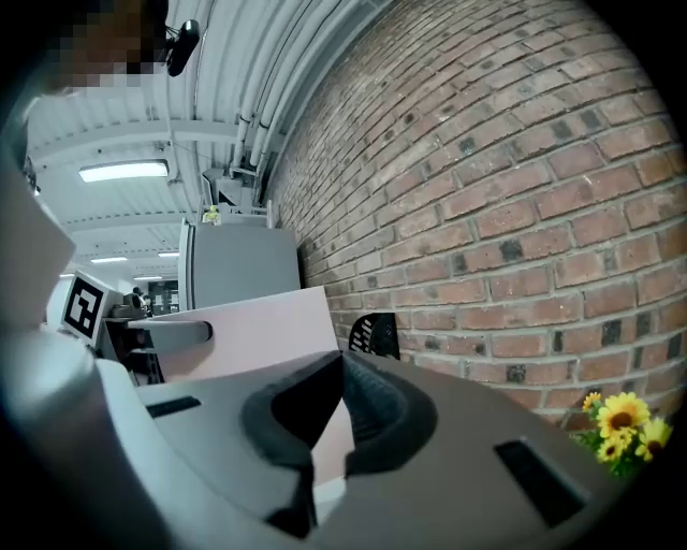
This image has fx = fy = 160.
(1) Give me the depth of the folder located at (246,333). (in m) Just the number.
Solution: 0.173
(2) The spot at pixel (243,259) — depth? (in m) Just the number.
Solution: 0.653
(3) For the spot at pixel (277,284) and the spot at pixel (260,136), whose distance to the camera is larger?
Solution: spot at pixel (260,136)
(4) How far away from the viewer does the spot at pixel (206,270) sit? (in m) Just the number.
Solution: 0.554
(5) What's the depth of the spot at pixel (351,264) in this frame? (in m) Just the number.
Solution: 0.573
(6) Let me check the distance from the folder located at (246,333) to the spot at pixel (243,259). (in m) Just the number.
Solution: 0.596
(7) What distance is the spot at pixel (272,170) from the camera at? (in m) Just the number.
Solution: 1.620
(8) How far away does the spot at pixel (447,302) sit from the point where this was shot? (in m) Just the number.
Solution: 0.315
